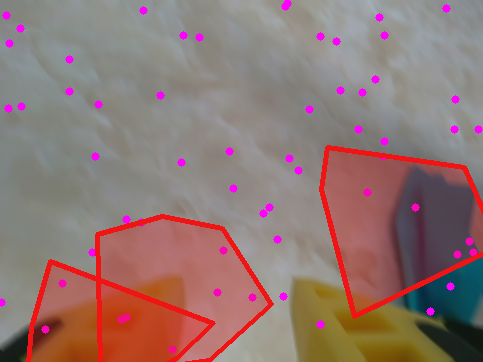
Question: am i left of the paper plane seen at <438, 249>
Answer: yes

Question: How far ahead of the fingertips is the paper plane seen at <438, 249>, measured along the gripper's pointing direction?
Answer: about 12.1 cm

